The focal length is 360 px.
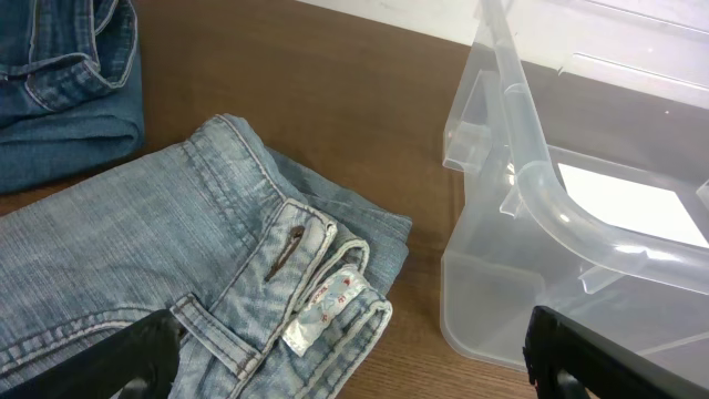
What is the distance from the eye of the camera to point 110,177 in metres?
0.204

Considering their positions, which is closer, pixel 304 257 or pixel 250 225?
pixel 304 257

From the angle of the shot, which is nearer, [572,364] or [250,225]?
[572,364]

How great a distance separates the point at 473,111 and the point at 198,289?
0.234m

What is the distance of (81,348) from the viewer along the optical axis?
0.510 ft

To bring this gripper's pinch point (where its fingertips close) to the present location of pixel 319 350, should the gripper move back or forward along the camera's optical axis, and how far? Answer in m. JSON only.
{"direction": "forward", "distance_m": 0.061}

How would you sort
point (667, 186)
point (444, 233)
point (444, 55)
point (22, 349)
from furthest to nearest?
point (444, 55) → point (667, 186) → point (444, 233) → point (22, 349)

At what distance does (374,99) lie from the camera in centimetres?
39.0

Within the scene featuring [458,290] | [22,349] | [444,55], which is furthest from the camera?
[444,55]

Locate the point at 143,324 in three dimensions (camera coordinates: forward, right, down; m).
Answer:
(0.082, -0.049, 0.028)

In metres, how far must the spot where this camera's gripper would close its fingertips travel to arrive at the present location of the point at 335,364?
0.073

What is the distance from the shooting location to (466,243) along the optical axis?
0.697 ft

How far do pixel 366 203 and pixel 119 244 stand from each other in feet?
0.460

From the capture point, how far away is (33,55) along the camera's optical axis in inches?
9.77

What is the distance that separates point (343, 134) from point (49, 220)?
0.739ft

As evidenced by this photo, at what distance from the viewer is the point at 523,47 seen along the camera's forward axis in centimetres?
31.6

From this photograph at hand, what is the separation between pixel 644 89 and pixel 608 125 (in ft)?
0.141

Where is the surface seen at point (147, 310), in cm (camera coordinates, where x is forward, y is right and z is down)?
(16.8, -9.8, 5.2)

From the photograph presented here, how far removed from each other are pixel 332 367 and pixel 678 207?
1.270 ft

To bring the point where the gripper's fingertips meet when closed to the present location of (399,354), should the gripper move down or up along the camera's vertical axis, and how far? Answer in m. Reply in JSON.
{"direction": "down", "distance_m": 0.056}

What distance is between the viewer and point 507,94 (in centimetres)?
16.5

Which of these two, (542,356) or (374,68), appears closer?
(542,356)

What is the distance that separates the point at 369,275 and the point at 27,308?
0.157m

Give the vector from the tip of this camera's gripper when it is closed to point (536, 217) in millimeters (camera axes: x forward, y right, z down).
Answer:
(22, 60, -28)

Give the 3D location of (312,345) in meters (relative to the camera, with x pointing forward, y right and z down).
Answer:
(0.157, -0.019, 0.064)

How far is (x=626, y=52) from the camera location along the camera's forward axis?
30.6cm

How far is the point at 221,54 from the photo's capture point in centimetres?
39.3
